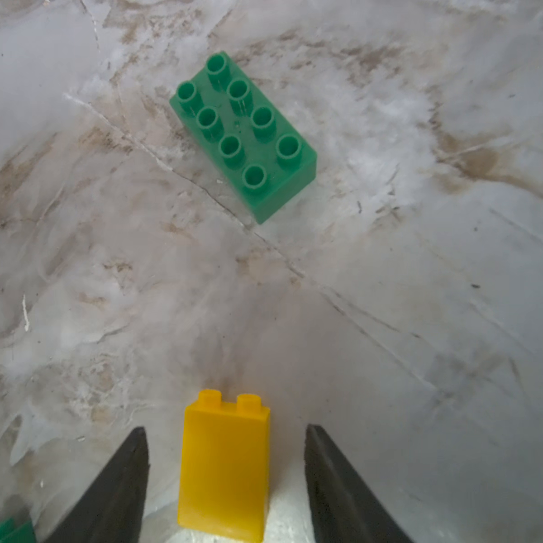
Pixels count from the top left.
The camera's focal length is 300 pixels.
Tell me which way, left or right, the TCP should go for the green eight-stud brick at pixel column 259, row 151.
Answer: Right.
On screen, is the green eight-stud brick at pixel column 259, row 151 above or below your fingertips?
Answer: Above.
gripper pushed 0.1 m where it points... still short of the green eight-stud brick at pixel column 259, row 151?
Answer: No.
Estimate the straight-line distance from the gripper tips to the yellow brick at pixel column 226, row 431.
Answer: 17 mm.
